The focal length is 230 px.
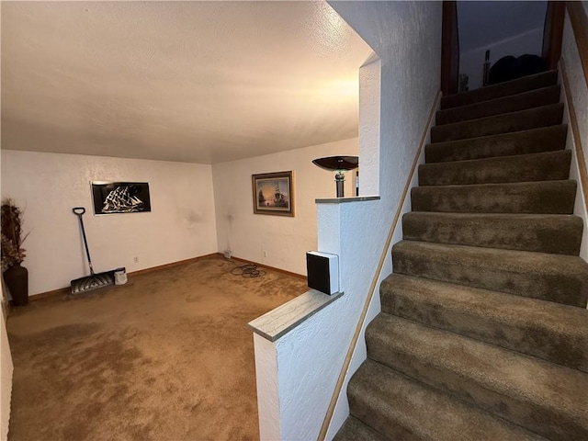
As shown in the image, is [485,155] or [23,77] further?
[485,155]

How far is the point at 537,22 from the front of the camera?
3176mm

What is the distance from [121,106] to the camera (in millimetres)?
1794

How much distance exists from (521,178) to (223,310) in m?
3.00

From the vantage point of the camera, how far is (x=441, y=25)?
2.60 m

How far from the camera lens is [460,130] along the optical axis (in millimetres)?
2105

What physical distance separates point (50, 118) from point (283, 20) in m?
2.29

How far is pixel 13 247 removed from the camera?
9.55 ft

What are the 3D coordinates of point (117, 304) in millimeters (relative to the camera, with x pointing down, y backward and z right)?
(1095, -3014, -2304)

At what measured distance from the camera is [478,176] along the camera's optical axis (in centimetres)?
172

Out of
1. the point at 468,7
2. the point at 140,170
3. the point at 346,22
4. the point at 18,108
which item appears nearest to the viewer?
the point at 346,22

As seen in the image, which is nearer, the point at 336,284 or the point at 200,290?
the point at 336,284

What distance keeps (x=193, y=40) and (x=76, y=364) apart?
2.60 m

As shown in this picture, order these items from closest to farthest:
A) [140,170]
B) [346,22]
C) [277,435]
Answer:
[277,435]
[346,22]
[140,170]

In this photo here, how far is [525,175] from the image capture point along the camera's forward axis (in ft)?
5.12

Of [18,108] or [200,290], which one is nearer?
[18,108]

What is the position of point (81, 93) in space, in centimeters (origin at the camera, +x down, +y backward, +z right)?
(-86, -156, -143)

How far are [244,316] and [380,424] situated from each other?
182cm

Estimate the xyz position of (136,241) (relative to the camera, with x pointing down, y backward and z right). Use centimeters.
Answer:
(37, -415, -283)

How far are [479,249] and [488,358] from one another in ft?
2.07

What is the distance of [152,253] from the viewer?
14.2 ft

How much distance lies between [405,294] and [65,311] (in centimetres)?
387

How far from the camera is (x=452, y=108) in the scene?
7.59 ft
